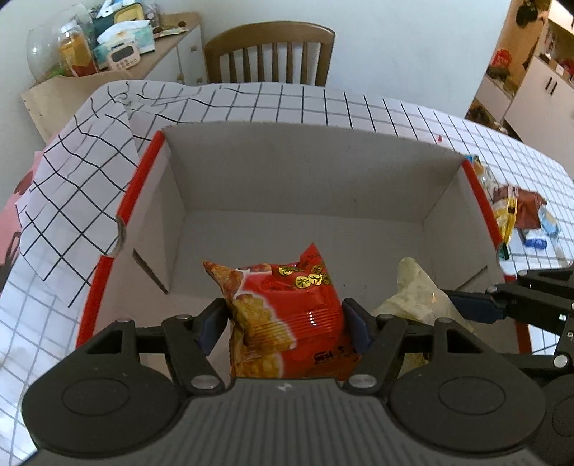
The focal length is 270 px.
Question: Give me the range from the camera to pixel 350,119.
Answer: Approx. 0.388 metres

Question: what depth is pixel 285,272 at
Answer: Approx. 0.136 metres

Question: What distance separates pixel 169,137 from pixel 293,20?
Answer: Approx. 0.930 metres

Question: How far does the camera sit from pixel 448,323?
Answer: Approx. 0.084 metres

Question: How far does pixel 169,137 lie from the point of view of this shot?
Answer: Approx. 0.201 metres

